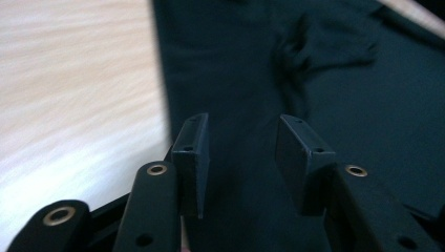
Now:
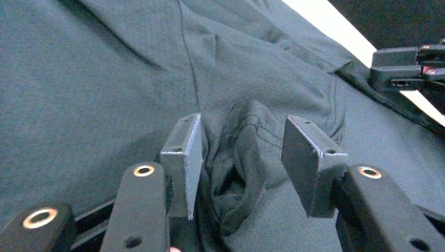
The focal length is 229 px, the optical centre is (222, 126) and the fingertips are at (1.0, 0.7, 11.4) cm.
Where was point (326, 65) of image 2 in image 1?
[365, 8]
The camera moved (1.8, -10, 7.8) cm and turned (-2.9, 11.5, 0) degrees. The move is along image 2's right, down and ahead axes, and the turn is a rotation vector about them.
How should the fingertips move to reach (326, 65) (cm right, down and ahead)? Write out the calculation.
Same point in image 1: (365, 8)
Lens distortion: small
Without the rotation = (365, 8) rotated by (2.9, -11.5, 0) degrees = (310, 5)
Parallax in y = 5 - 65 = -60 px
Pixels from centre = 5 - 126 = -121 px
Depth = (focal length * move down - pixels from centre * move ahead) / parallax = (229 * (-10) - (-121) * 7.8) / (-60) = (-2290 - (-943.8)) / (-60) = -1346.2 / (-60) = 22.4 cm
Right of the camera = (x - centre x) * depth / focal length = (326 - 222) * 22.4 / 229 = 10.2 cm
Down from the camera = (y - centre y) * depth / focal length = (65 - 126) * 22.4 / 229 = -6.0 cm
Offset = (right, down, depth) - fingertips = (10.2, -6.0, 22.4) - (1.0, 0.7, 11.4) = (9.2, -6.7, 11.0) cm
If I closed now, would that point be between the fingertips? no
